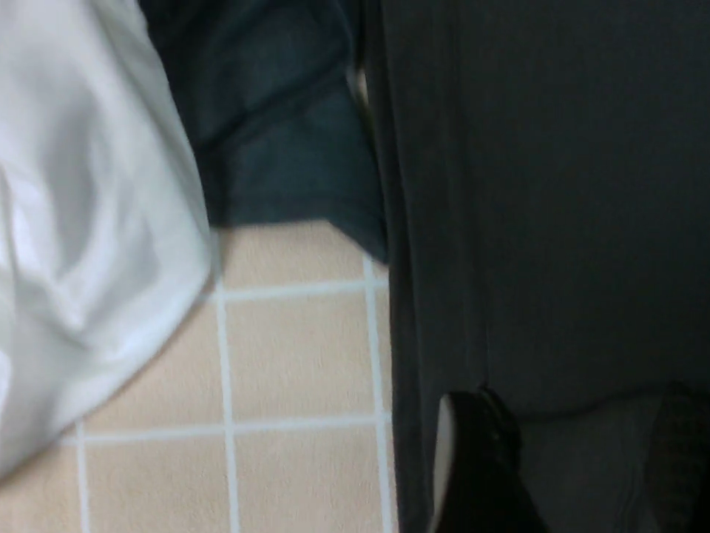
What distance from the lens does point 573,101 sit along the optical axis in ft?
0.66

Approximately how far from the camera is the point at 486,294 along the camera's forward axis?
0.660 feet

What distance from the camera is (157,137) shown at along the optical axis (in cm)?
17.2

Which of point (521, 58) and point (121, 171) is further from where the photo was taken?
point (521, 58)

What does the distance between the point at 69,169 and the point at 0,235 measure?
3.4cm

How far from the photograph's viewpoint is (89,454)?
0.673ft

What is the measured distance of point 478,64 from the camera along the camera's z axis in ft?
0.66

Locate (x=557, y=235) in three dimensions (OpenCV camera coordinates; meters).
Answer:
(0.059, -0.009, 0.200)

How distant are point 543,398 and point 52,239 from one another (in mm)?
148

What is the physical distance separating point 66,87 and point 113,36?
0.02m

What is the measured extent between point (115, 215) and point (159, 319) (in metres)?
0.04

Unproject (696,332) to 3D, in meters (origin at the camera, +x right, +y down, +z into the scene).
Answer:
(0.098, 0.019, 0.198)

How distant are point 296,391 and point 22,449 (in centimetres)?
8.3

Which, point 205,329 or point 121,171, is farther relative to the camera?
point 205,329

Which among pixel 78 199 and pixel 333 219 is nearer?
pixel 78 199

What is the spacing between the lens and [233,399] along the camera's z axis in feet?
0.67

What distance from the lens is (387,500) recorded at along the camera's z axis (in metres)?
0.21

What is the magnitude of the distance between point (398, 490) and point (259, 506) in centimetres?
4.3

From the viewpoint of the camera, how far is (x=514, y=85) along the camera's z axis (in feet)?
0.66

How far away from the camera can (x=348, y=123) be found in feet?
0.63

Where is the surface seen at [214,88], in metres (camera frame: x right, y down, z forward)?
(-0.040, -0.051, 0.190)
